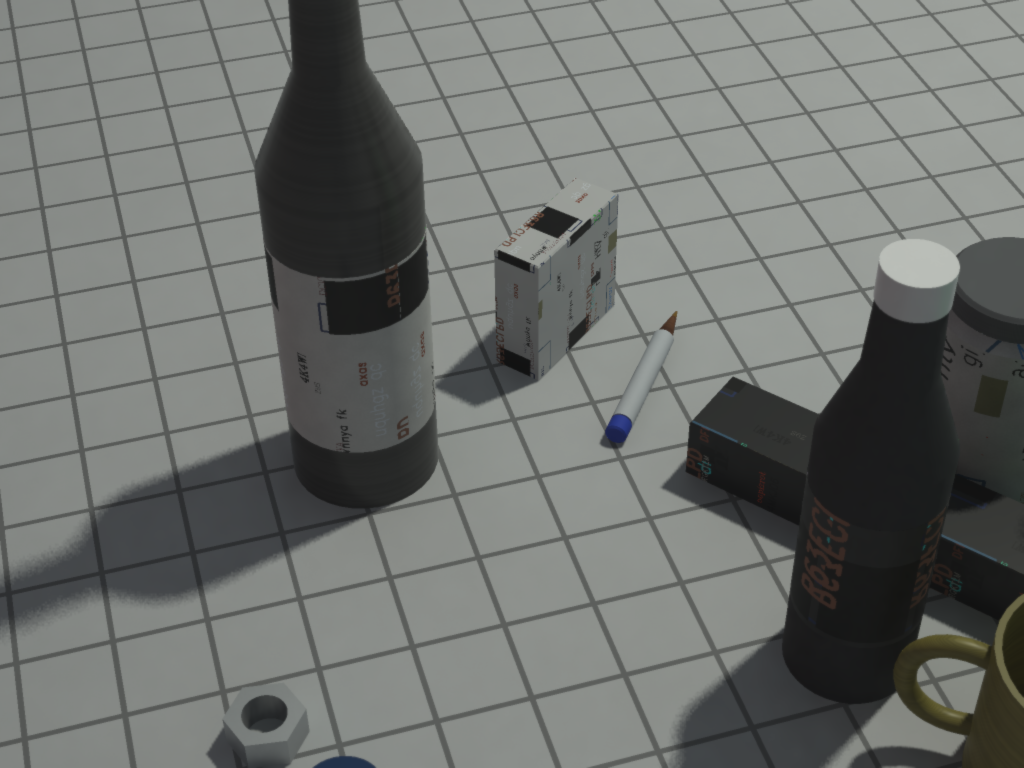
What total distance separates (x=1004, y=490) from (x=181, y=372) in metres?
0.443

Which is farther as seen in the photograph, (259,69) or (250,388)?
(259,69)

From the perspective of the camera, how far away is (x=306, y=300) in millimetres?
795

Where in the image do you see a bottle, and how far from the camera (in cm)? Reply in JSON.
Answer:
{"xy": [877, 488], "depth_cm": 69.6}

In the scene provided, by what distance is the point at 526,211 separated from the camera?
1.067 m

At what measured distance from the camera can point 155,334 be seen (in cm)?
98.5

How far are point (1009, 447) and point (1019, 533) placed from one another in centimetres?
4.4

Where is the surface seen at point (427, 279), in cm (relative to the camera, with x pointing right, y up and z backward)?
(-4.0, 5.0, -82.4)

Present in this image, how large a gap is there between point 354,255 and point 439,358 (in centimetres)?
20.0

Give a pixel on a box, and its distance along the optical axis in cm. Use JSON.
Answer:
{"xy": [555, 277], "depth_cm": 92.0}

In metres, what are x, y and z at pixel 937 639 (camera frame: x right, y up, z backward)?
(0.178, -0.107, -0.726)

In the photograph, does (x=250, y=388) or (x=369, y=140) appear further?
(x=250, y=388)

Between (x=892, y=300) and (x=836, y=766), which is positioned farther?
(x=836, y=766)

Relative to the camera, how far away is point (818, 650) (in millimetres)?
774

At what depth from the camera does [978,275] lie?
2.659 feet

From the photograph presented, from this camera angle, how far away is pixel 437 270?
102.5 cm

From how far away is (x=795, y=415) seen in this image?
0.877 m

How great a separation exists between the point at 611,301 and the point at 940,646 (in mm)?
334

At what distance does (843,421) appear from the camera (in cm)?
69.8
